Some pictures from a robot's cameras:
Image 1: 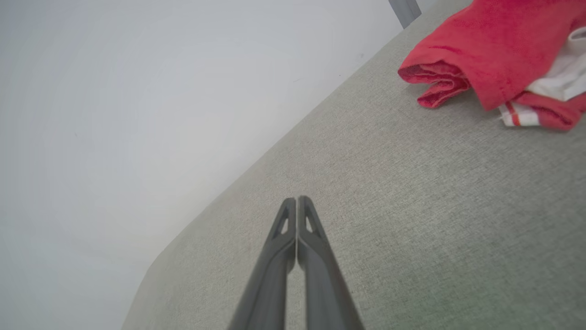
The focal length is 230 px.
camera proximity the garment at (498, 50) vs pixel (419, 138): The garment at (498, 50).
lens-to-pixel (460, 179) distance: 6.1in.
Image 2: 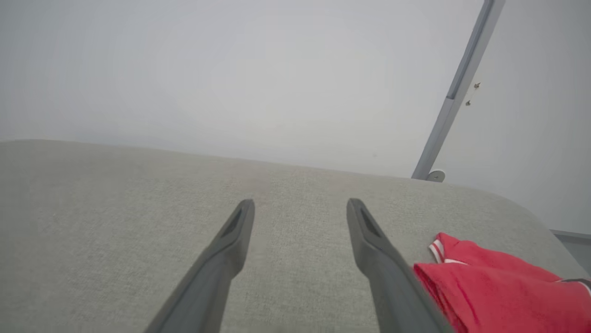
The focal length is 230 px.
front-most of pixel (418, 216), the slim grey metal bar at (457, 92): Pixel (418, 216).
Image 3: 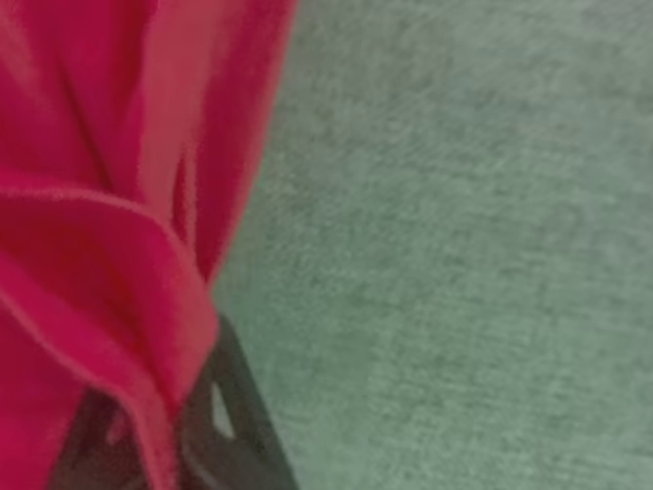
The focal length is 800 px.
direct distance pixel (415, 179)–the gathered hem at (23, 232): 1.7in.
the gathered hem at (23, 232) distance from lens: 3.3in.
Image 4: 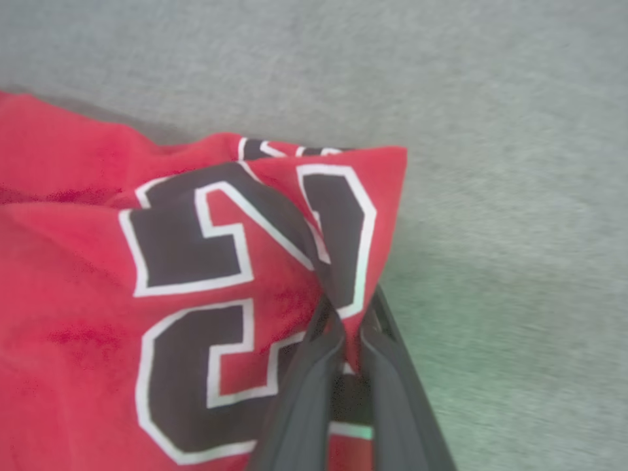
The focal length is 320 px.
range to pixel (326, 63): 5.1in.
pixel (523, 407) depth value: 4.4in.
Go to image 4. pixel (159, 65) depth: 5.3in.
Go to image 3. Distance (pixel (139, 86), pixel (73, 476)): 1.5in.
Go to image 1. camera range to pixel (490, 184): 5.5in.
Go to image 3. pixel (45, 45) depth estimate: 3.0in.
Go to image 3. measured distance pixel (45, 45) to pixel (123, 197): 0.7in.
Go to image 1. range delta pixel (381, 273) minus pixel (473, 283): 1.4in.
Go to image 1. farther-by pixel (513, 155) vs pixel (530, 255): 1.0in.
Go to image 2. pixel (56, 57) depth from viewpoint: 18.0in.
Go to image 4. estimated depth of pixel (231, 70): 5.2in.
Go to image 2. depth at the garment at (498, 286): 6.9in.
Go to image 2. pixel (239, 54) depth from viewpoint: 17.3in.
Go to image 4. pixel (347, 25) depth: 5.1in.
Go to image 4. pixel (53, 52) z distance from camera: 5.5in.
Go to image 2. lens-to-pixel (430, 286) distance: 7.6in.
